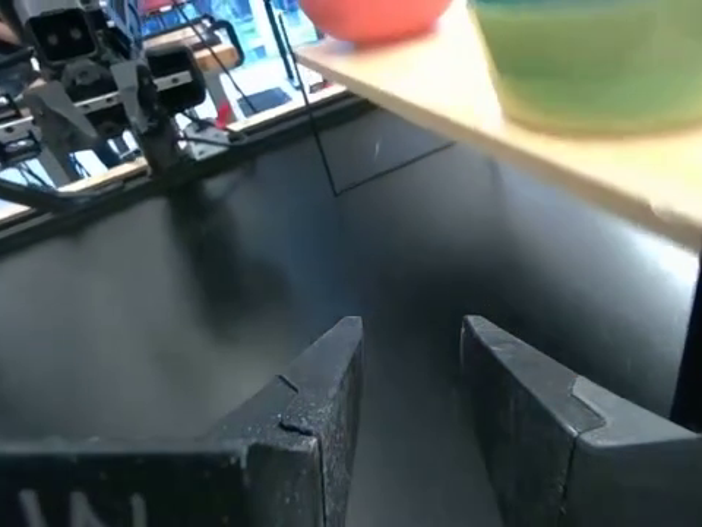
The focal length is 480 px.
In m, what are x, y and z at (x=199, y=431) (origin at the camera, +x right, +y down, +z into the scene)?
(-0.095, 0.105, 0.304)

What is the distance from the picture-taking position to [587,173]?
0.500 ft

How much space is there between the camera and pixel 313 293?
0.391 m

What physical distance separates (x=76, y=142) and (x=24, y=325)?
0.612ft

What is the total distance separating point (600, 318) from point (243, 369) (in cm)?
24.2

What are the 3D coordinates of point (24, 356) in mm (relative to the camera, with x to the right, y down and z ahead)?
(-281, 80, 423)

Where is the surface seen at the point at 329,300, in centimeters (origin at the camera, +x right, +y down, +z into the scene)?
(-1.6, 2.9, 37.7)

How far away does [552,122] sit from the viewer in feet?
0.566

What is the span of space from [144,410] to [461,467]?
21.8cm

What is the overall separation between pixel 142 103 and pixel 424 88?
29.4 centimetres

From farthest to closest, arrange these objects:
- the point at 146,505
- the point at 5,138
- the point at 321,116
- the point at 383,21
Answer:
1. the point at 321,116
2. the point at 5,138
3. the point at 383,21
4. the point at 146,505

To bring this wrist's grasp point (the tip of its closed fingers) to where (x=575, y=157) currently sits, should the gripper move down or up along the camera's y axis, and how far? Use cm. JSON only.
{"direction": "up", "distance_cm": 5.6}

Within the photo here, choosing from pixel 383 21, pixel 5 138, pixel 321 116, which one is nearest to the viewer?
pixel 383 21

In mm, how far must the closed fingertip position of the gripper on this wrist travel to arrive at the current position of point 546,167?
96

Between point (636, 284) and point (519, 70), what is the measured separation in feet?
0.691

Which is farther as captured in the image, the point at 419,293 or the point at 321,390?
the point at 419,293

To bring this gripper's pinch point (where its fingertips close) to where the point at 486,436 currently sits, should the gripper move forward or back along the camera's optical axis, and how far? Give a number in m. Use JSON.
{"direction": "back", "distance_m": 0.020}

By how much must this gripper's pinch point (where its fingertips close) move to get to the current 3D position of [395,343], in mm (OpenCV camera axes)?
(13, 35, 213)

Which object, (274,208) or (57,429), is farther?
(274,208)

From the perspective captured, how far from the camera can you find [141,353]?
0.384m

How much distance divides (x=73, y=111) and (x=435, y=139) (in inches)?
14.72

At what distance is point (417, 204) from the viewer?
46.4cm

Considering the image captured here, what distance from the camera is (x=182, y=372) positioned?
0.354m

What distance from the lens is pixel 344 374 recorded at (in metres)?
0.077

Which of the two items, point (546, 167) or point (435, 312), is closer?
point (546, 167)

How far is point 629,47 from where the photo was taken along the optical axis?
0.139m

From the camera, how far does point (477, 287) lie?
1.134 ft
